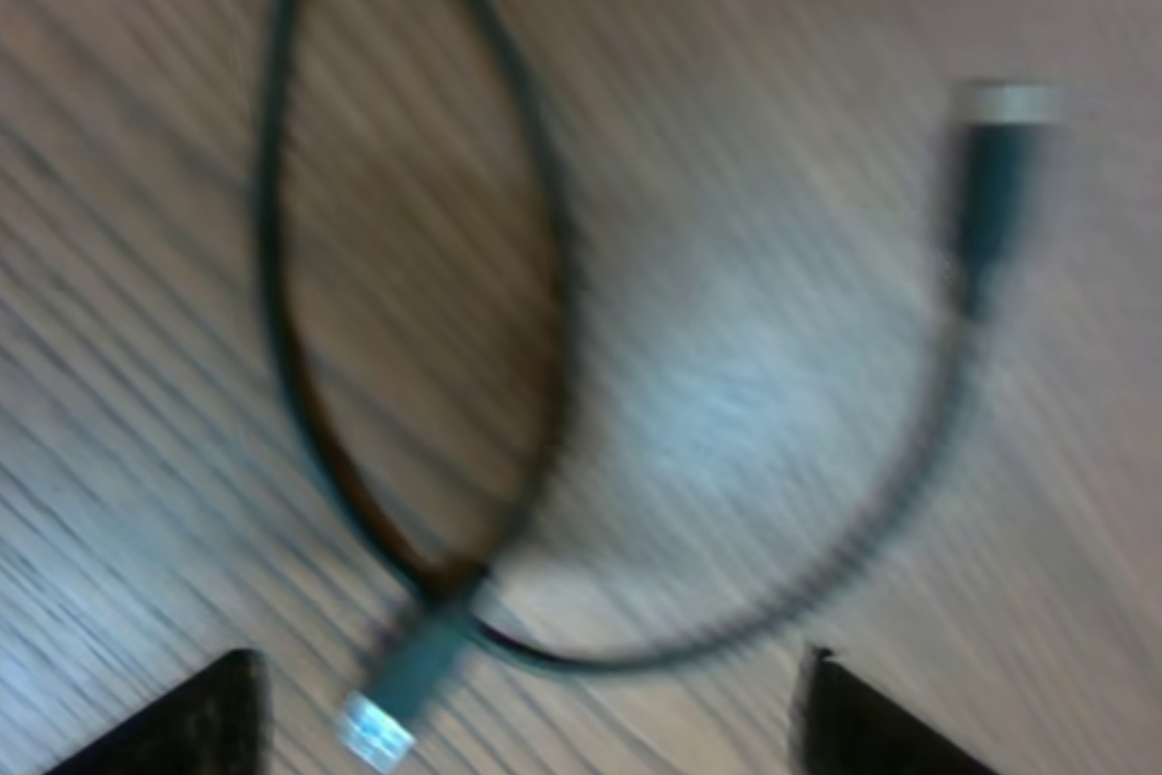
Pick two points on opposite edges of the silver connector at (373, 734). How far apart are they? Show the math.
Actual span ≈ 1.7 cm
Endpoints: (343, 711), (401, 757)
Span in the image = √((401 − 343)² + (757 − 711)²) = 74 px
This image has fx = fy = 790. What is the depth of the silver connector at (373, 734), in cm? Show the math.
Distance = focal length × actual span / span in the image = 790 × 1.7 / 74 = 18.1 cm
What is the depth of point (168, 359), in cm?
14.4
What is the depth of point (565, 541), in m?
0.159
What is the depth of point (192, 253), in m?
0.140
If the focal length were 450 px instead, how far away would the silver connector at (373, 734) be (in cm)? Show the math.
Distance = focal length × actual span / span in the image = 450 × 1.7 / 74 = 10.3 cm
